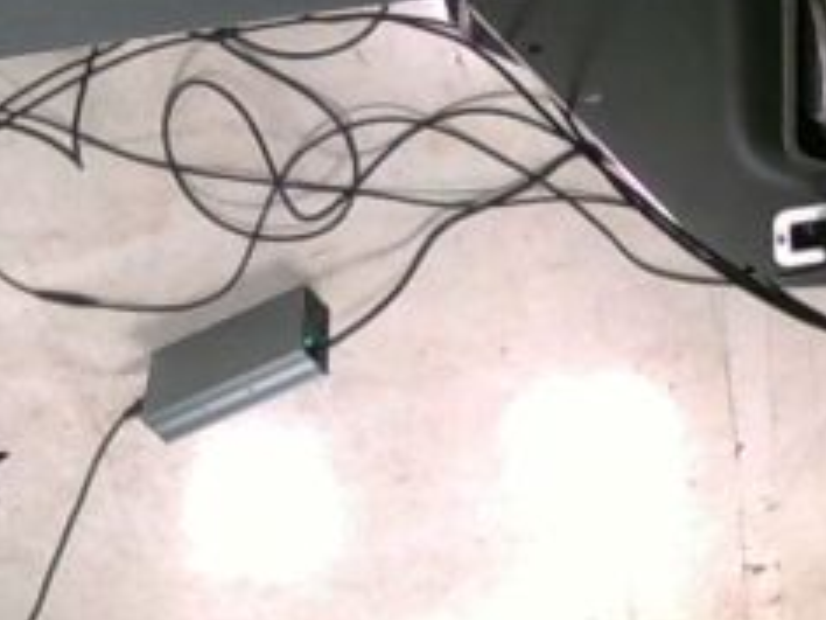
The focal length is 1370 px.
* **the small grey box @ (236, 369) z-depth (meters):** 1.39
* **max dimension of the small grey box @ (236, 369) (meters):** 0.22
